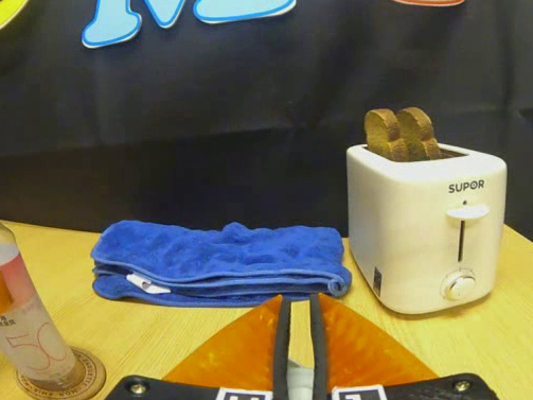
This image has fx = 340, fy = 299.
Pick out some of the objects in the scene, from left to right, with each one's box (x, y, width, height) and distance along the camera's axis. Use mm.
blue towel: [91, 221, 260, 86], 360 mm
white toaster: [347, 144, 160, 170], 257 mm

